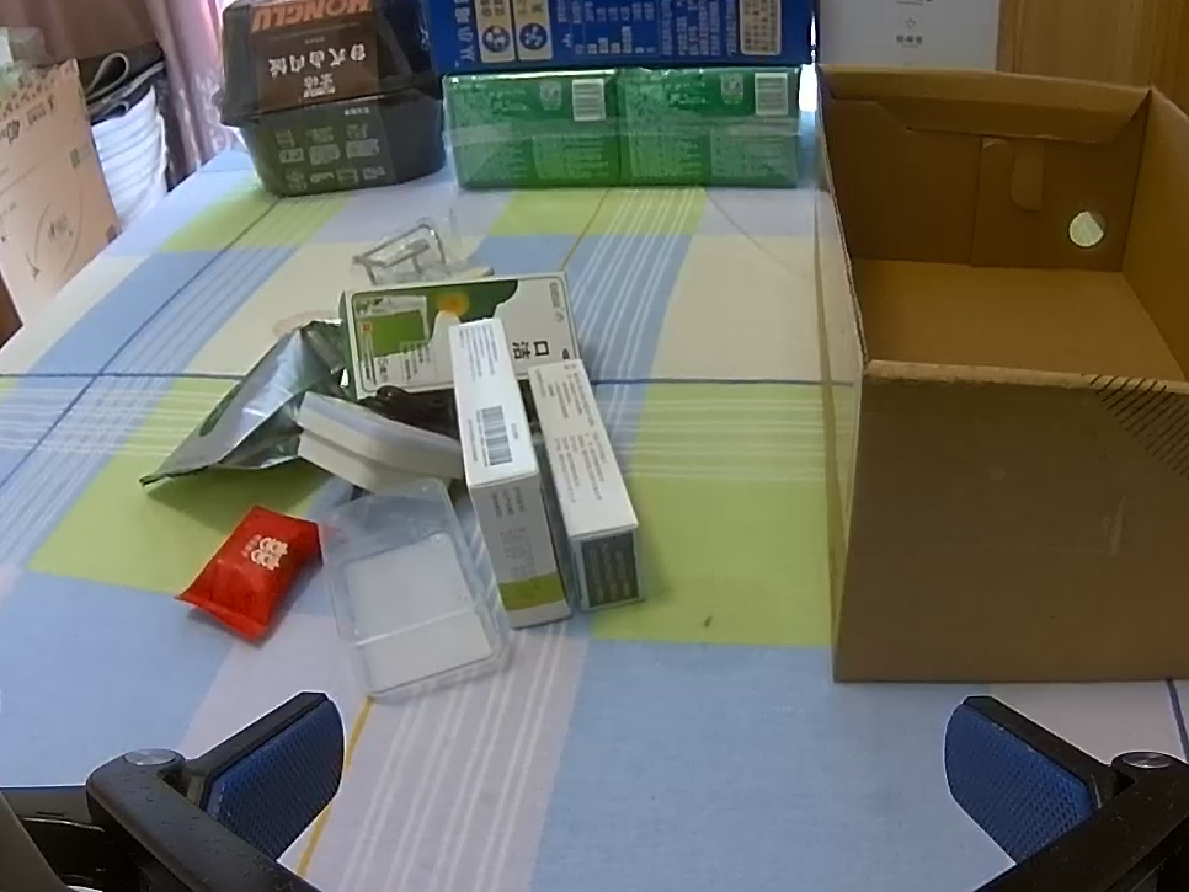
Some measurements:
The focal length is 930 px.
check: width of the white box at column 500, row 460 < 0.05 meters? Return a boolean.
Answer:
true
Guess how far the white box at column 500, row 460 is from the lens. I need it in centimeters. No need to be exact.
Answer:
about 32 centimeters
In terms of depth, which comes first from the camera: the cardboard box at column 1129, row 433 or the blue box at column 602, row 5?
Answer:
the cardboard box
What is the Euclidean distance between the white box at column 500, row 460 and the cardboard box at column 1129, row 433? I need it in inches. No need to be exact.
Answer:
about 8 inches
